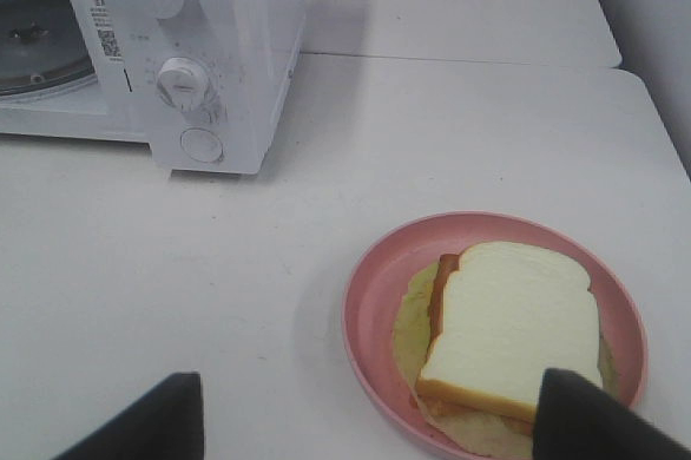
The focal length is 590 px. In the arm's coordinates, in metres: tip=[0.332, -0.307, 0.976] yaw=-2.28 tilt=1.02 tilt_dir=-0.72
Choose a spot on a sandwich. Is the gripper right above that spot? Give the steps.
Sandwich: pixel (507, 324)
Where the gripper would land: below the image
Offset right in the image ≈ 0.099 m
Offset up in the image ≈ 0.151 m
Image right, in the arm's axes = (cos(yaw), sin(yaw)) = (cos(-2.28), sin(-2.28)) = (-0.651, -0.759)
Image up, in the arm's axes = (-sin(yaw), cos(yaw)) = (0.759, -0.651)
Move = offset right × image right + offset up × image up = 0.099 × (-0.651, -0.759) + 0.151 × (0.759, -0.651) = (0.050, -0.173) m
New position = tip + move = (0.332, -0.307) + (0.050, -0.173) = (0.382, -0.480) m
Distance to move = √(0.050² + (-0.173)²) = 0.180 m
Lined up (within 0.02 m)? 0.180 ≥ 0.02, so no
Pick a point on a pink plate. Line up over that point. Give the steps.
Pink plate: pixel (367, 310)
Where the gripper would land: below the image
Offset right in the image ≈ 0.009 m
Offset up in the image ≈ 0.189 m
Image right, in the arm's axes = (cos(yaw), sin(yaw)) = (cos(-2.28), sin(-2.28)) = (-0.651, -0.759)
Image up, in the arm's axes = (-sin(yaw), cos(yaw)) = (0.759, -0.651)
Move = offset right × image right + offset up × image up = 0.009 × (-0.651, -0.759) + 0.189 × (0.759, -0.651) = (0.138, -0.130) m
New position = tip + move = (0.332, -0.307) + (0.138, -0.130) = (0.470, -0.437) m
Distance to move = √(0.138² + (-0.130)²) = 0.190 m
Lined up before moving (within 0.02 m)? 0.190 ≥ 0.02, so no
